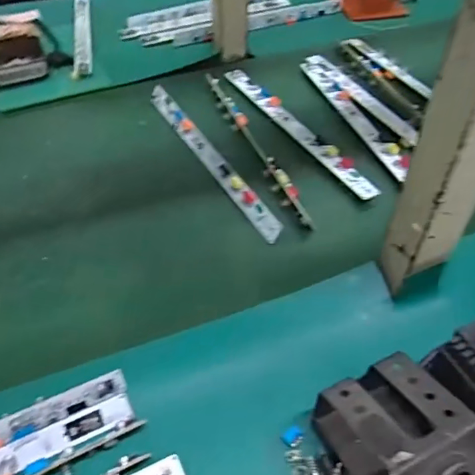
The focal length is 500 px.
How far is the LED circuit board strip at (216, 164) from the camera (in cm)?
56.3
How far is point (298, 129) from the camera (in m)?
0.600
